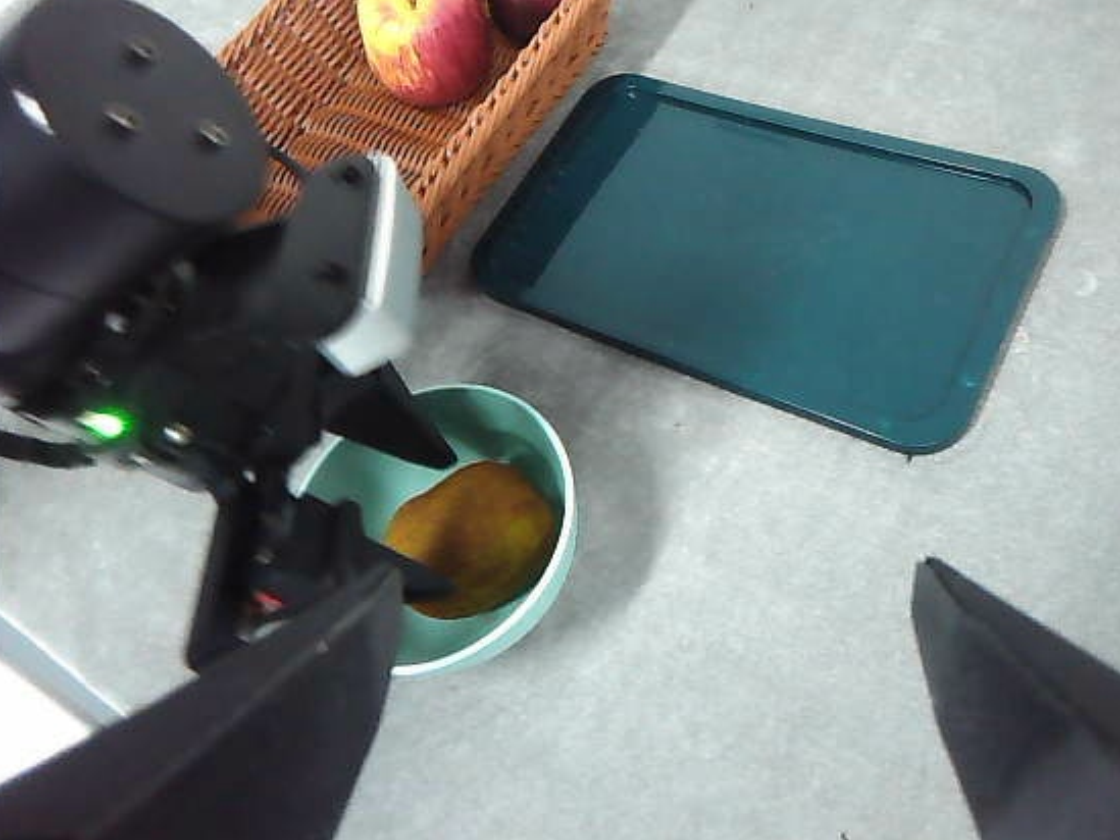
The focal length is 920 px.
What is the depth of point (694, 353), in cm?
43.5
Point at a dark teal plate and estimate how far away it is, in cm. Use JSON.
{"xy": [833, 272], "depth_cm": 44.4}
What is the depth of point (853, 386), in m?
0.411
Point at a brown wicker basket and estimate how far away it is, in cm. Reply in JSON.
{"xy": [298, 66], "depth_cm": 56.1}
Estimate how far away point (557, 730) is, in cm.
36.6
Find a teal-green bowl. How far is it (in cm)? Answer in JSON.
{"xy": [488, 425], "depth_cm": 39.6}
